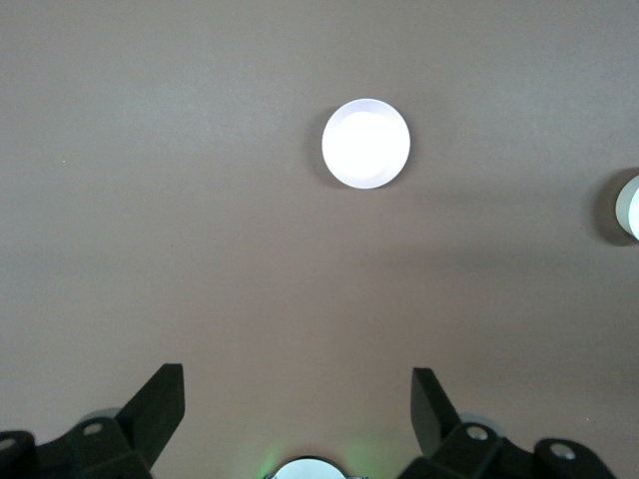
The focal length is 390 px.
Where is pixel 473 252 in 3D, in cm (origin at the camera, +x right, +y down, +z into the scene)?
(23.4, 1.4, 59.7)

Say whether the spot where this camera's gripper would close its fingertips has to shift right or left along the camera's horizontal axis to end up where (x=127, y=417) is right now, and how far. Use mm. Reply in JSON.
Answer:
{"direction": "left", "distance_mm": 49}

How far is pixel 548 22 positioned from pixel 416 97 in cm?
19.8

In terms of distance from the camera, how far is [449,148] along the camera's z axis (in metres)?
0.57

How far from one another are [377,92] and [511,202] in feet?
0.84

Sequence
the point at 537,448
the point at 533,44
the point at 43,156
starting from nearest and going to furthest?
the point at 537,448
the point at 533,44
the point at 43,156

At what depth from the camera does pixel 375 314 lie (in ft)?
2.06

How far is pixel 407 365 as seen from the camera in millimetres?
642

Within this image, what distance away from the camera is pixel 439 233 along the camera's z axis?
0.59 metres

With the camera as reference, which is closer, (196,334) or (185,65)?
(185,65)

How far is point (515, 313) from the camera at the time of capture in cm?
61.4

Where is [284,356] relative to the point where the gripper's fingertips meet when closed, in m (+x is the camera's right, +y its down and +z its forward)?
(-0.054, 0.128, 0.486)

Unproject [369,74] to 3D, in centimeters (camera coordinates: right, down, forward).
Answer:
(6.7, -24.2, 55.0)

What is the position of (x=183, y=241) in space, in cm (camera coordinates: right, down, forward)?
(-22.2, -0.3, 61.5)

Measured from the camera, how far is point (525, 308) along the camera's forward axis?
0.61m

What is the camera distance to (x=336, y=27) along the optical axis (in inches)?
21.16

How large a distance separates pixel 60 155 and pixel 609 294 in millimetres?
882

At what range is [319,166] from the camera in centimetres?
58.1

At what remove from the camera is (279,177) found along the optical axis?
0.59 m

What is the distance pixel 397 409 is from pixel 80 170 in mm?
648

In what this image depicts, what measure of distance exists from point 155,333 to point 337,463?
39.6cm

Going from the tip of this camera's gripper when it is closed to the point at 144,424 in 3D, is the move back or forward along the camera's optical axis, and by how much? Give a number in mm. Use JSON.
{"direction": "back", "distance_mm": 44}

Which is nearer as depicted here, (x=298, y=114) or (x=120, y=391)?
(x=298, y=114)

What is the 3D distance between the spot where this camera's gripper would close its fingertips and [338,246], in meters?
0.45

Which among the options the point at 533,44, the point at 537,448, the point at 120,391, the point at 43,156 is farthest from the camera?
the point at 120,391

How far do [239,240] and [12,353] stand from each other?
18.16 inches

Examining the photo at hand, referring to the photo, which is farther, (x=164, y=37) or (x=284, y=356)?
(x=284, y=356)
